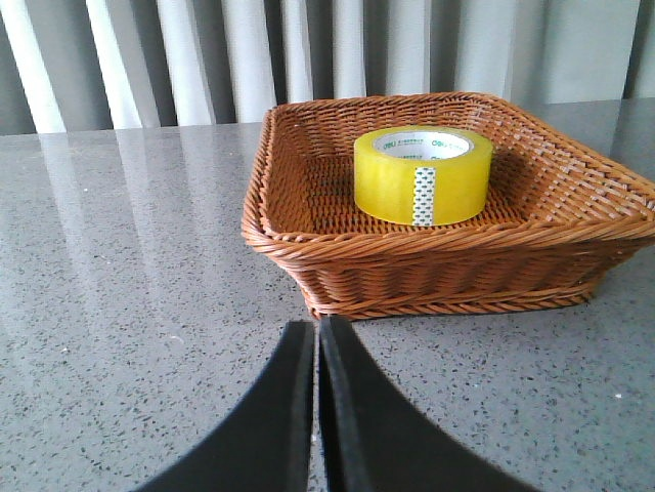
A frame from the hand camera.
Prompt: What is the depth value of the surface at (x=194, y=26)? Answer in a sentence.
Response: The depth of the surface at (x=194, y=26) is 69.3 centimetres.

Prompt: What is the depth value of the surface at (x=111, y=410)? Answer in a sentence.
Response: The depth of the surface at (x=111, y=410) is 25.3 centimetres.

Prompt: What is the depth value of the surface at (x=212, y=371)? Answer in a sentence.
Response: The depth of the surface at (x=212, y=371) is 27.4 centimetres.

Prompt: What is the depth value of the surface at (x=79, y=46)? Answer in a sentence.
Response: The depth of the surface at (x=79, y=46) is 71.8 centimetres.

Prompt: What is the depth value of the surface at (x=294, y=256)? Answer in a sentence.
Response: The depth of the surface at (x=294, y=256) is 25.5 centimetres.

